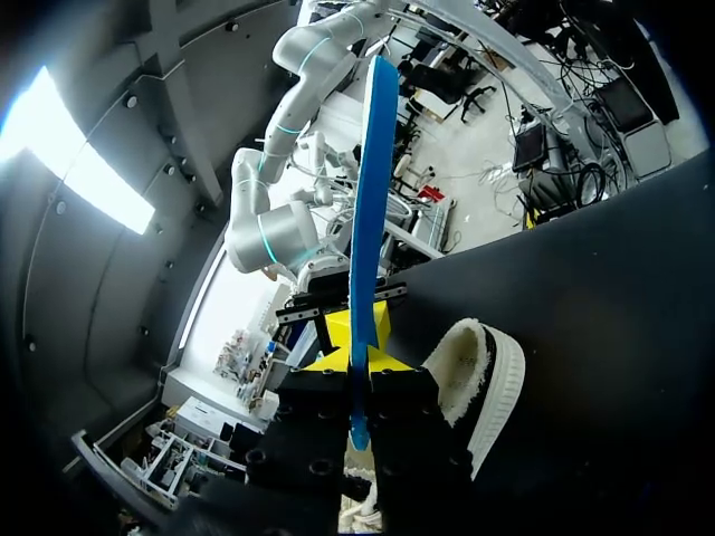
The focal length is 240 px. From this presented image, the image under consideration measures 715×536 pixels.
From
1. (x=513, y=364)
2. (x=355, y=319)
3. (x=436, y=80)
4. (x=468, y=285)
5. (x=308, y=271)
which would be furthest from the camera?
(x=436, y=80)

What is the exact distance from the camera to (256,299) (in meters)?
4.021

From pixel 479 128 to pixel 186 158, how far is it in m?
3.622

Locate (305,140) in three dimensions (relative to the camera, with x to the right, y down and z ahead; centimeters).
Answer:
(-34.5, -78.2, 134.0)

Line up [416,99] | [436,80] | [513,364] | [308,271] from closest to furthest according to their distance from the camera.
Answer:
1. [513,364]
2. [308,271]
3. [436,80]
4. [416,99]

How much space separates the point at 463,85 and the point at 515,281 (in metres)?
3.168

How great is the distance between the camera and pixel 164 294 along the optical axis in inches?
129.47

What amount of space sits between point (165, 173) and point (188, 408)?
11.940 feet

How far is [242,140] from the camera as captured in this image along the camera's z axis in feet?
11.490

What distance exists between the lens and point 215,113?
2.338 meters

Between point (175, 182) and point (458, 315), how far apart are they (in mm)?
3756

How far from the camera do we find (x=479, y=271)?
0.821ft

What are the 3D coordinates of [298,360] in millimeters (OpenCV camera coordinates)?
(-421, 678, 1503)

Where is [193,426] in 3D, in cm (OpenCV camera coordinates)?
(-252.9, 250.1, 226.2)

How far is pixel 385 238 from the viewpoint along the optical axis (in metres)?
2.234

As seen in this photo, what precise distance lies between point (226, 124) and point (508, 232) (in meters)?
3.852

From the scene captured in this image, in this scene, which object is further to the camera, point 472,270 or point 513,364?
point 472,270

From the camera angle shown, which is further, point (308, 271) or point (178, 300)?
point (178, 300)

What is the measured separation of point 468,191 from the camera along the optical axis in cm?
180.1

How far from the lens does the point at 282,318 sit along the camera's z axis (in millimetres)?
221

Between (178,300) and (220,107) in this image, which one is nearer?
(220,107)

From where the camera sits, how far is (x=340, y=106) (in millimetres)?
5047

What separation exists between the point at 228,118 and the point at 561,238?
4006 millimetres
